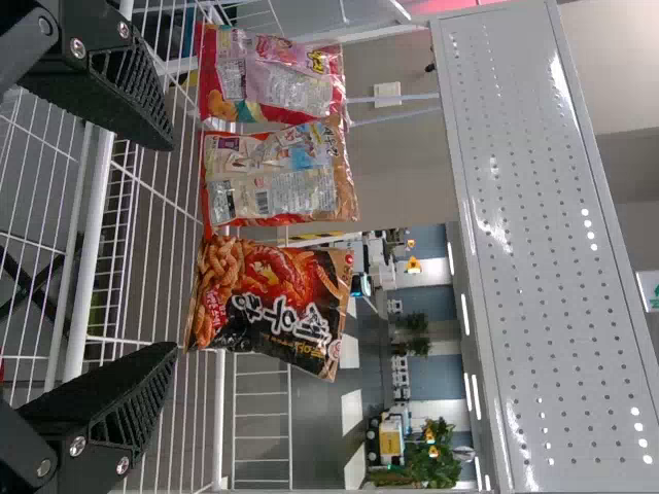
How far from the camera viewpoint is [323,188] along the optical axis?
21.38 inches

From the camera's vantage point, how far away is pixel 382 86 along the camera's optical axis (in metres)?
1.790

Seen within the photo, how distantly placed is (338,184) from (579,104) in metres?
0.357

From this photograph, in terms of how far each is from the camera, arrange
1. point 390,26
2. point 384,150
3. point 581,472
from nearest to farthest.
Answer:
point 581,472 → point 390,26 → point 384,150

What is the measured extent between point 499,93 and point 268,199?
36.9 centimetres

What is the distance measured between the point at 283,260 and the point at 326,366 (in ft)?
0.463

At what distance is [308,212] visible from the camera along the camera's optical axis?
1.789 ft

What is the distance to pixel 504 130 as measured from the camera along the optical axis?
569mm

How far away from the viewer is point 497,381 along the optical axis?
0.478 meters

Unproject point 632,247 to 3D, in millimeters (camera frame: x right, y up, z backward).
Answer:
(1642, -16, -2210)

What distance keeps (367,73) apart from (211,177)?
150.4 cm

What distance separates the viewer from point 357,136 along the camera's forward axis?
1.747 metres

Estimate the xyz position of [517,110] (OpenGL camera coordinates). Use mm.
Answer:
(261, 191, -574)

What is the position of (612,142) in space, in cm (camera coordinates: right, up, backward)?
(108.4, 40.0, -156.7)

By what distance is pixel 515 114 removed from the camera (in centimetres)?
57.3

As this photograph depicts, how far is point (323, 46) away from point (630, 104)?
144.7cm

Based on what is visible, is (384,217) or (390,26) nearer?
(390,26)

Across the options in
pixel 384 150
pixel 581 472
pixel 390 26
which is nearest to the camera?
pixel 581 472

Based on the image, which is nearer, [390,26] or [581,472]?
[581,472]

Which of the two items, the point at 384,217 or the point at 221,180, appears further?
the point at 384,217

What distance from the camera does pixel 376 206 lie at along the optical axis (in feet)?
6.540

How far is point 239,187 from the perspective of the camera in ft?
1.783

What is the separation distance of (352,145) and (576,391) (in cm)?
142.4
